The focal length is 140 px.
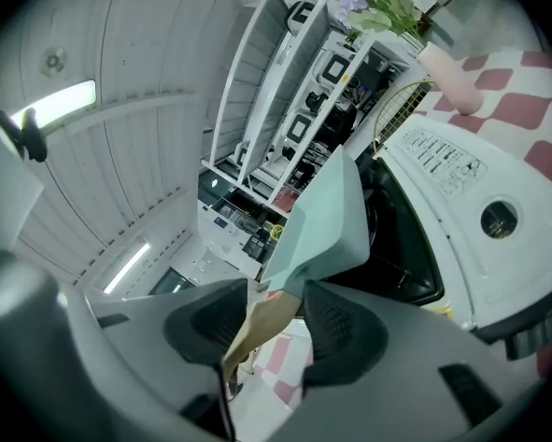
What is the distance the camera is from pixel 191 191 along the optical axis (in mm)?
2968

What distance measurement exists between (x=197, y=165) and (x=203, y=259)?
101.03 inches

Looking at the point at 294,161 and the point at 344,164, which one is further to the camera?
the point at 294,161

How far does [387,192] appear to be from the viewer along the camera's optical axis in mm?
142

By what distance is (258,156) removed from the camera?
158.8cm

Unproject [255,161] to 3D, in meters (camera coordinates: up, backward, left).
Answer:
(0.718, -1.598, 0.248)

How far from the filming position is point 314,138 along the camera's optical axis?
1.60m

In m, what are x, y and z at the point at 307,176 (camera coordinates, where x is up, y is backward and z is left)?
(0.954, -2.874, -0.679)

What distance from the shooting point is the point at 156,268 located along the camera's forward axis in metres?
3.27

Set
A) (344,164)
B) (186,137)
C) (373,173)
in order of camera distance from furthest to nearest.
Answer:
1. (186,137)
2. (373,173)
3. (344,164)

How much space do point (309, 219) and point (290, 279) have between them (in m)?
0.17

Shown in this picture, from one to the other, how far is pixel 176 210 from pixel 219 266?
74.78 inches

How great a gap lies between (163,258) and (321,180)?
4858 millimetres

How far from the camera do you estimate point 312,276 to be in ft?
0.38

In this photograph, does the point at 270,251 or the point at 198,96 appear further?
the point at 270,251

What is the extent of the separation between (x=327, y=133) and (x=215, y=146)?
135.1 centimetres

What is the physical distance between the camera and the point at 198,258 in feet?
13.09

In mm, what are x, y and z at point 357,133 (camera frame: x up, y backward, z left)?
(872, -1150, -819)

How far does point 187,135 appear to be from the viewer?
1.97 metres

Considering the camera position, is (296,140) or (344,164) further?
(296,140)

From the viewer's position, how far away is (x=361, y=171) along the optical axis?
0.668 feet

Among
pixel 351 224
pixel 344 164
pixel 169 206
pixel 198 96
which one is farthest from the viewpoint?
pixel 169 206

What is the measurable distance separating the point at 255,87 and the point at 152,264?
4.78m
